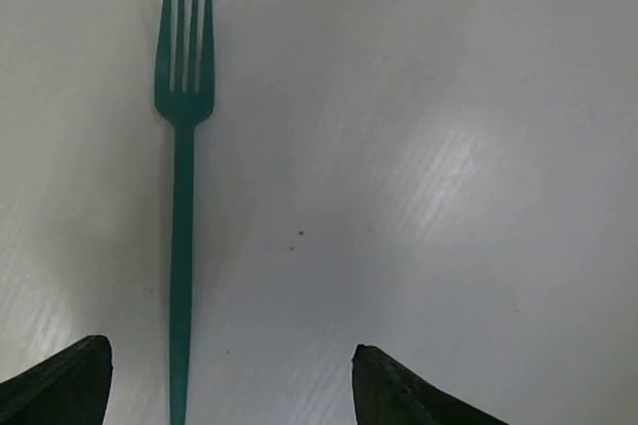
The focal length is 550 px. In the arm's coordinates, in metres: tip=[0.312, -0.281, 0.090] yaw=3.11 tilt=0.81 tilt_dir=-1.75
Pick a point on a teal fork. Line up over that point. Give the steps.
Teal fork: pixel (184, 65)
Going straight down, the gripper lands at: (207, 317)
Offset right in the picture ≈ -0.010 m
Offset up in the picture ≈ 0.097 m
Picture right, in the arm's axes = (cos(yaw), sin(yaw)) = (cos(3.11), sin(3.11)) = (-1.000, 0.032)
Picture up, in the arm's axes = (-sin(yaw), cos(yaw)) = (-0.032, -1.000)
Move = offset right × picture right + offset up × picture up = -0.010 × (-1.000, 0.032) + 0.097 × (-0.032, -1.000) = (0.007, -0.097) m
Target = tip + move = (0.312, -0.281) + (0.007, -0.097) = (0.319, -0.378) m
Distance to move = √(0.007² + (-0.097)²) = 0.097 m
Lined up before the move (within 0.02 m)? 0.097 ≥ 0.02, so no
